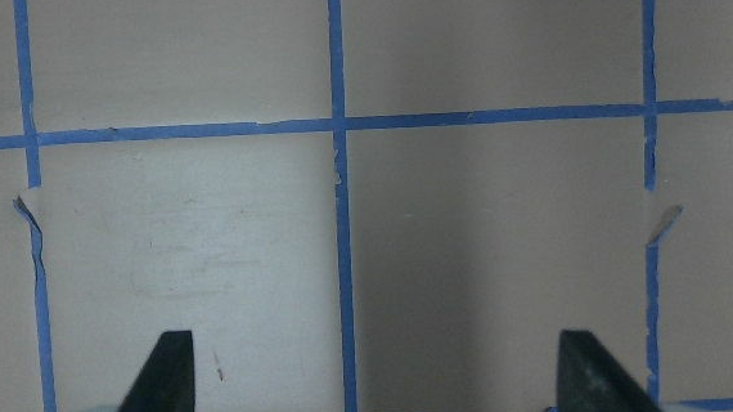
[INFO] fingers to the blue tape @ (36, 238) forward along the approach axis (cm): 30.3
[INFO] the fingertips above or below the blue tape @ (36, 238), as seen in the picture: below
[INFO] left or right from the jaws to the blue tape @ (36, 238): left
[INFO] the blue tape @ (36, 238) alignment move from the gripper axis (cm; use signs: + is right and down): -24.0, 6.0
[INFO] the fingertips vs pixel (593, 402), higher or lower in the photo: higher
